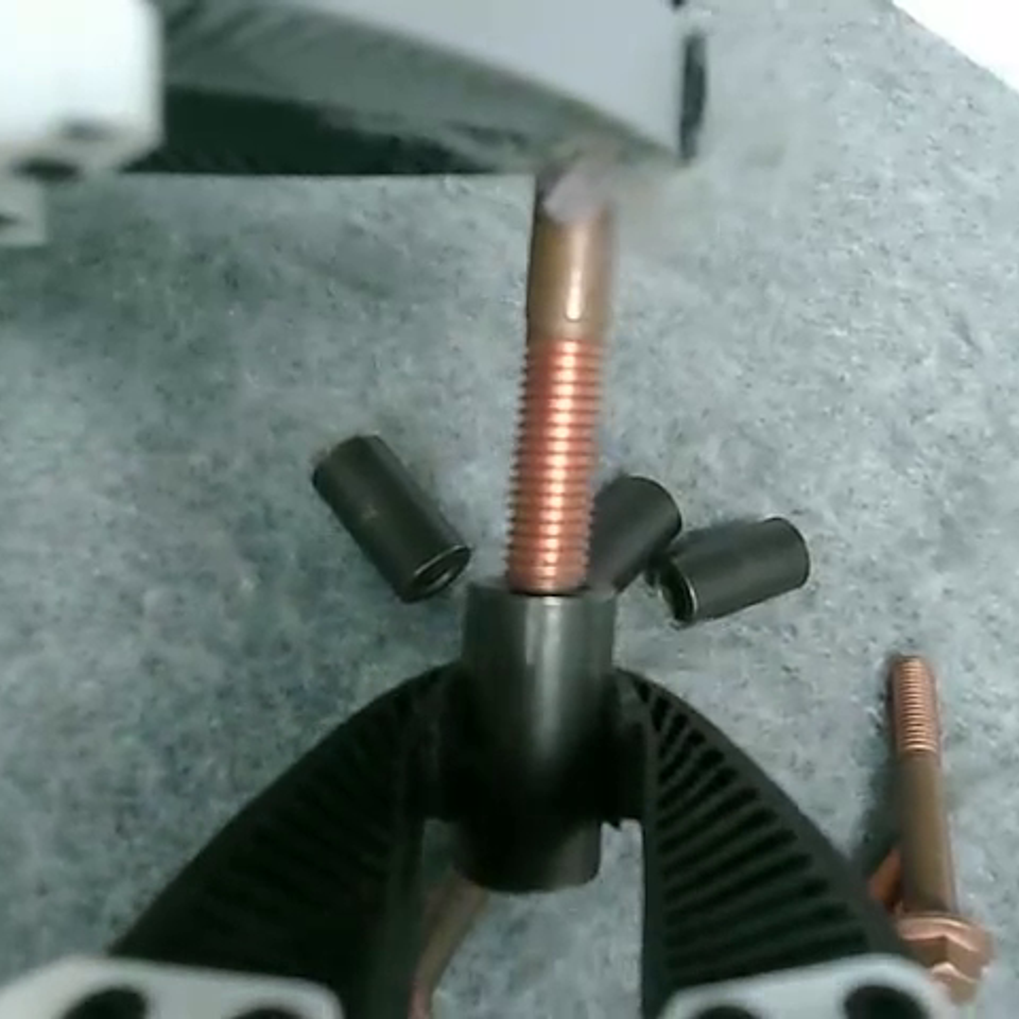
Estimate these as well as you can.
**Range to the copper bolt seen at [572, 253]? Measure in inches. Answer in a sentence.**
The copper bolt seen at [572, 253] sits 4.6 in from the camera.

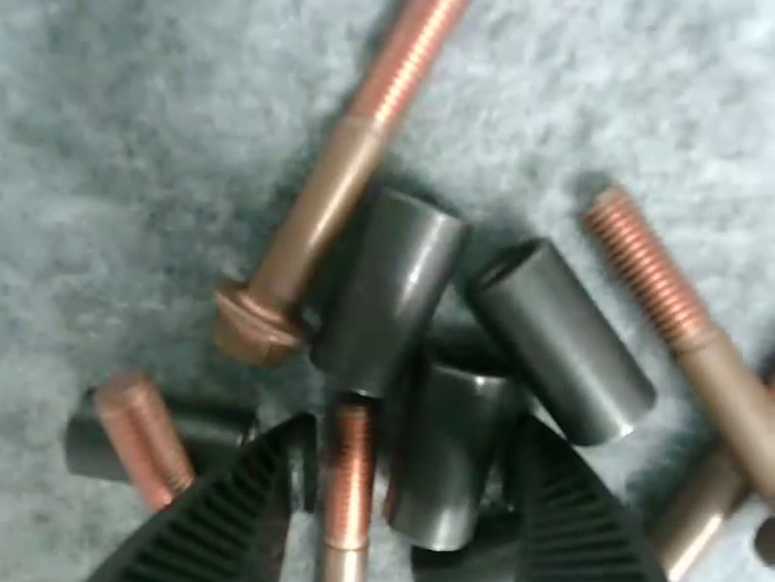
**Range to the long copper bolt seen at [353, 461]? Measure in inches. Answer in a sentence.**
The long copper bolt seen at [353, 461] sits 4.9 in from the camera.

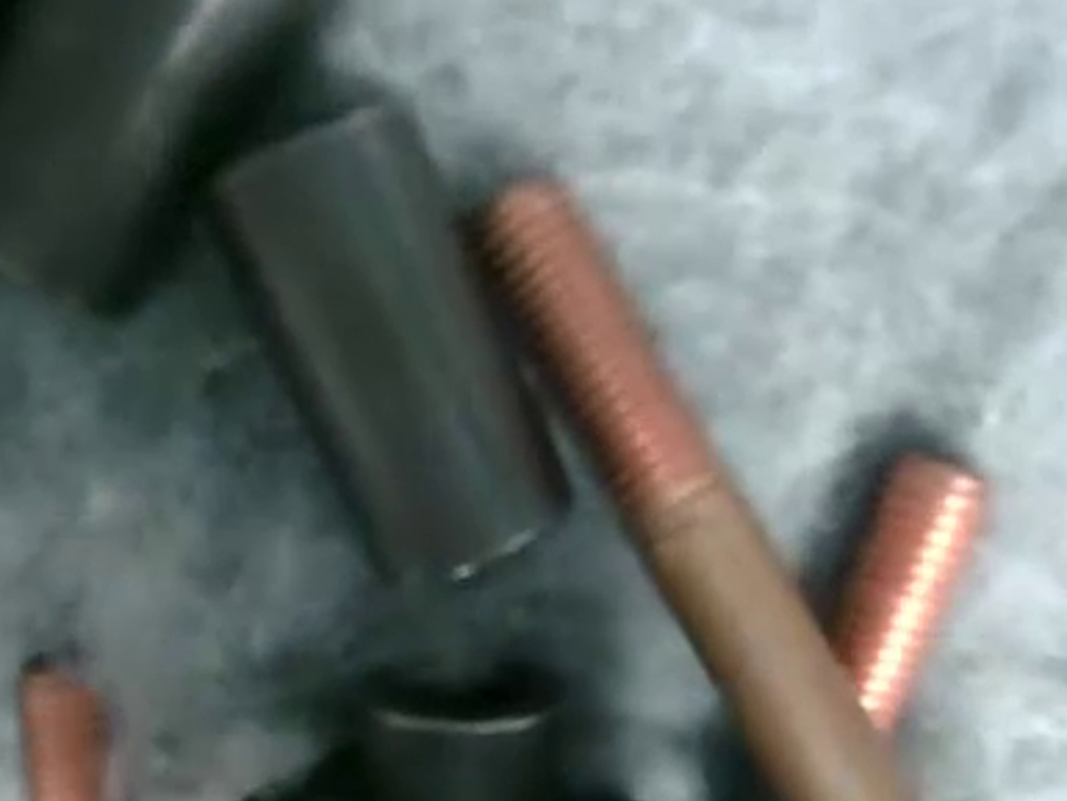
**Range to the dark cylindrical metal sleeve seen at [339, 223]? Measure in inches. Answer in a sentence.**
The dark cylindrical metal sleeve seen at [339, 223] sits 3.6 in from the camera.

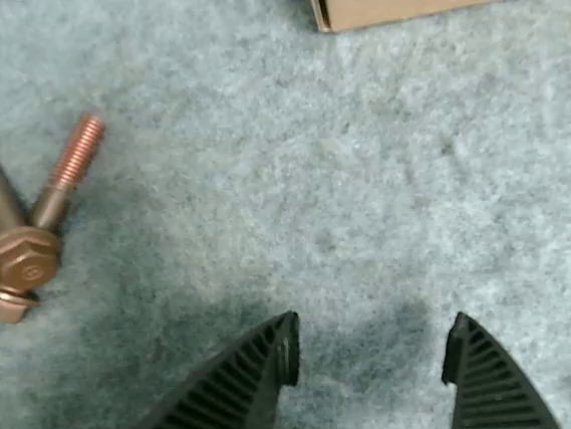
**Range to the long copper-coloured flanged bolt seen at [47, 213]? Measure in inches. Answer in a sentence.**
The long copper-coloured flanged bolt seen at [47, 213] sits 5.8 in from the camera.

